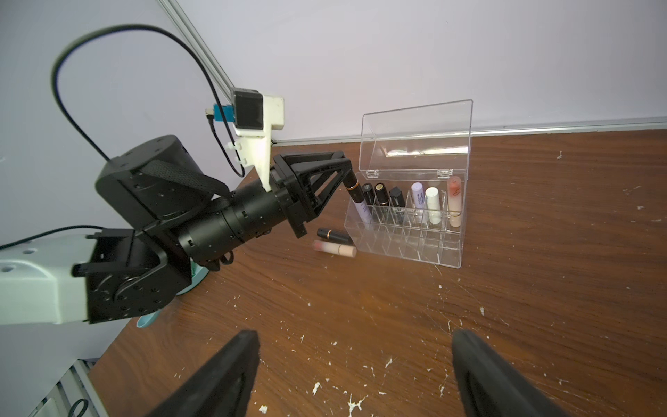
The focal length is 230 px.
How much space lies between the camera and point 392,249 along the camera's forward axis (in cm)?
39.8

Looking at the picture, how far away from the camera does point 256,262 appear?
526 mm

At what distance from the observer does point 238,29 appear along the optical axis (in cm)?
58.3

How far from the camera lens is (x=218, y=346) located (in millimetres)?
425

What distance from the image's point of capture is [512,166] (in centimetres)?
44.5

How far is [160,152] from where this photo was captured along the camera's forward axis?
0.633ft

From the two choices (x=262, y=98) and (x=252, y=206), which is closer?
(x=262, y=98)

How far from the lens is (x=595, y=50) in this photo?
0.349 meters

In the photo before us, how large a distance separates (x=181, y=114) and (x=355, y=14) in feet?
1.753

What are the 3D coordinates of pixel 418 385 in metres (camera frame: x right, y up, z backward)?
(0.091, -0.204, -0.290)

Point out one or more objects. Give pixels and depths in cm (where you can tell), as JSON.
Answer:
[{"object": "table", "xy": [505, 288], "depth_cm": 32.1}, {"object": "clear organizer", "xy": [407, 248]}, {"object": "peach lipstick", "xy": [334, 248], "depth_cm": 44.9}, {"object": "tilted lilac lipstick", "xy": [362, 209], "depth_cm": 40.7}]

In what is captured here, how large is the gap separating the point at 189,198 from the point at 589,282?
470 mm

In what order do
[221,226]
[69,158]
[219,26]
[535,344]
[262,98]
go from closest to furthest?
[262,98], [221,226], [535,344], [69,158], [219,26]

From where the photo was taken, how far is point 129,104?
0.561 meters

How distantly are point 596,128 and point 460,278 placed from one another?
36.5 cm

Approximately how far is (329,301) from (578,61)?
538 mm

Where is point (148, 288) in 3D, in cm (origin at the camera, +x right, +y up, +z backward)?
(-18.4, -6.9, -21.8)

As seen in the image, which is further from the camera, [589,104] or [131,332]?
[131,332]
